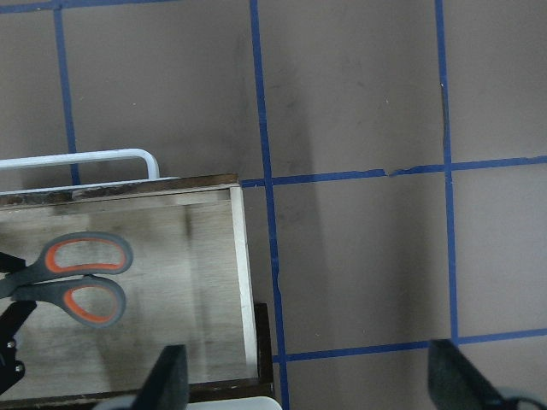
Relative to where the hand is now, is the small scissors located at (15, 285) left or right? Tell me briefly.
Answer:
Left, as far as I can tell.
Report the white bar handle's offset above or below the gripper's aim line in the tool frame. Tell me briefly.
Answer:
That's 8.5cm up, gripper frame.
Along the approach direction, how far must the gripper still advance to reach the small scissors? Tell me briefly.
Answer:
About 17.5cm.
The white bar handle — how far ahead of the fingertips along the approach axis? Tell me briefly.
Answer:
Looks like 21.7cm.
Which way should I jog the tool to line it up with the white bar handle, left or right? Tell me briefly.
Answer:
Left!
